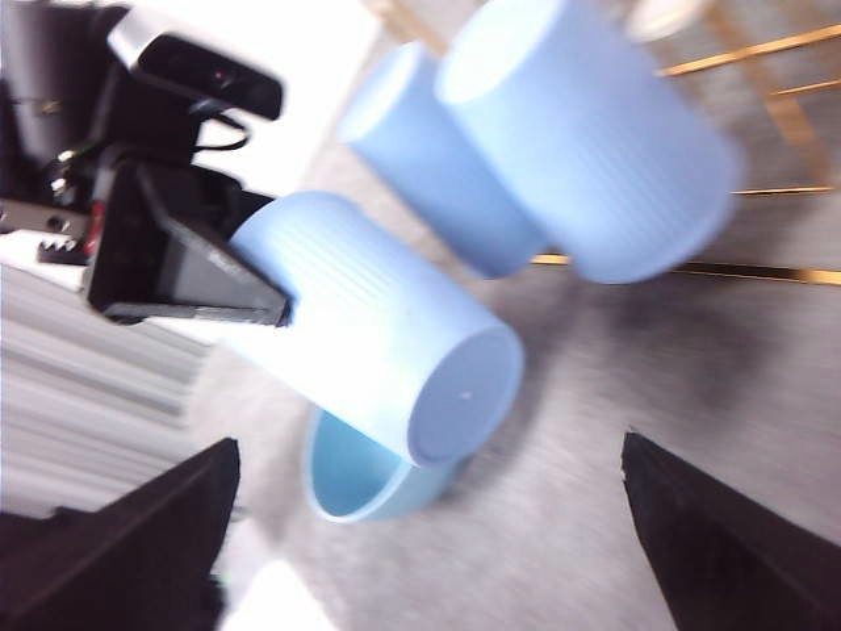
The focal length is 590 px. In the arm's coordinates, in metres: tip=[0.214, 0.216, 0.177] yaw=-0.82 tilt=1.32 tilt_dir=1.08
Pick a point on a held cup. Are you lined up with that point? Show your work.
Held cup: pixel (381, 329)
Spot straight below the gripper: (806, 622)
Gap right in the image ≈ -0.046 m
Gap up in the image ≈ 0.078 m
Image right, in the arm's axes = (cos(yaw), sin(yaw)) = (cos(-0.82), sin(-0.82)) = (0.682, -0.731)
Image up, in the arm's axes = (-sin(yaw), cos(yaw)) = (0.731, 0.682)
Move = gap right × image right + gap up × image up = -0.046 × (0.682, -0.731) + 0.078 × (0.731, 0.682) = (0.026, 0.087) m
New position = tip + move = (0.214, 0.216) + (0.026, 0.087) = (0.240, 0.303) m
Distance to move = √(0.026² + 0.087²) = 0.091 m
Lined up (within 0.02 m)? 0.091 ≥ 0.02, so no
